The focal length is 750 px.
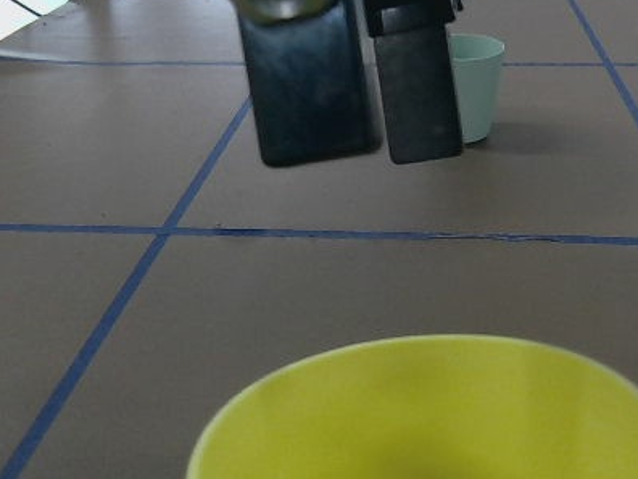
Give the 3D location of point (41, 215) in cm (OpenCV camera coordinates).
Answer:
(-21.8, -1.9, 61.1)

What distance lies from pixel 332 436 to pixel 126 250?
43.3cm

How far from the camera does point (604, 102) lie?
753mm

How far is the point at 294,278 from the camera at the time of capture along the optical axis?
0.512 m

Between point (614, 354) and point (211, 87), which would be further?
point (211, 87)

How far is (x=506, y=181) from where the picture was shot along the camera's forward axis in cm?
61.4

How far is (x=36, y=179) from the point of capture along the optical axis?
2.186ft

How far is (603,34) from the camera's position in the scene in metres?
0.954

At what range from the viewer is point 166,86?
85.8 centimetres

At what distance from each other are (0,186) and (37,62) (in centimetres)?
34.9

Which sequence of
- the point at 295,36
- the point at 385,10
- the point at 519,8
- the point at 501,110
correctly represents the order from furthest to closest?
the point at 519,8
the point at 501,110
the point at 385,10
the point at 295,36

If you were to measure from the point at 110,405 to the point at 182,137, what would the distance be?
0.364 m

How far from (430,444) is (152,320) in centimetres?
35.6

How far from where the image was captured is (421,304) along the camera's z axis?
47.7 cm

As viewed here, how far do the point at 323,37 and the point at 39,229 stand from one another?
0.472m

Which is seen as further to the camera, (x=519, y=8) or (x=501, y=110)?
(x=519, y=8)

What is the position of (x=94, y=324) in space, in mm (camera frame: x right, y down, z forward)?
(-140, 53, 482)

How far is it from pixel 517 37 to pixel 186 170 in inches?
20.29

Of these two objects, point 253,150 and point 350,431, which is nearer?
point 350,431

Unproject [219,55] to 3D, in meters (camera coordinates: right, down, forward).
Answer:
(-0.122, -0.228, 0.942)

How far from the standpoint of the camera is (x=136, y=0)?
1205 mm

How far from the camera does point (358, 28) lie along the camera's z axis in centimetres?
17.6

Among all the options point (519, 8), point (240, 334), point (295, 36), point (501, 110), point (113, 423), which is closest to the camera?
point (295, 36)
